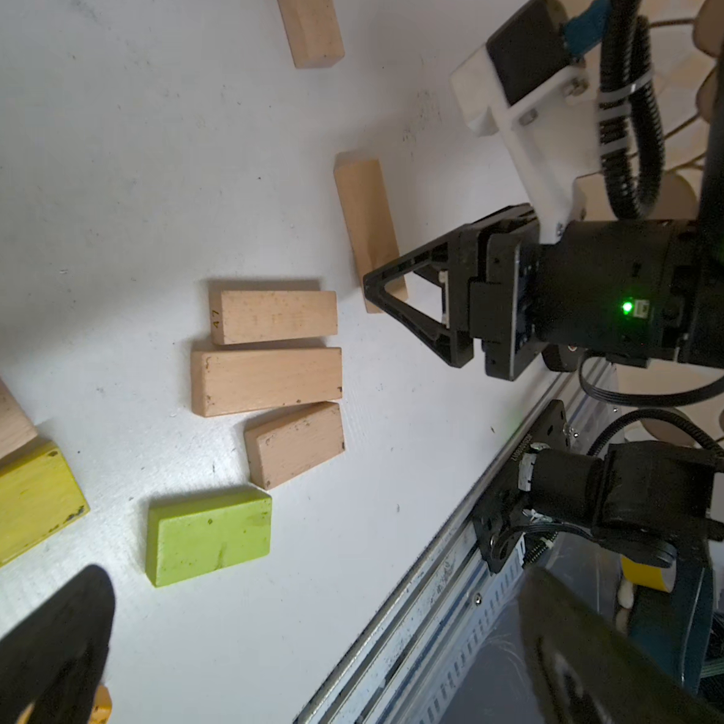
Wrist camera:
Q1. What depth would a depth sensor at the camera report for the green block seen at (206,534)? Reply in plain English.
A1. In camera coordinates, the green block seen at (206,534) has a depth of 19.2 centimeters.

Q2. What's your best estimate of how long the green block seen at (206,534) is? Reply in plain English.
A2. The object referred to as the green block seen at (206,534) is roughly 6.0 centimeters long.

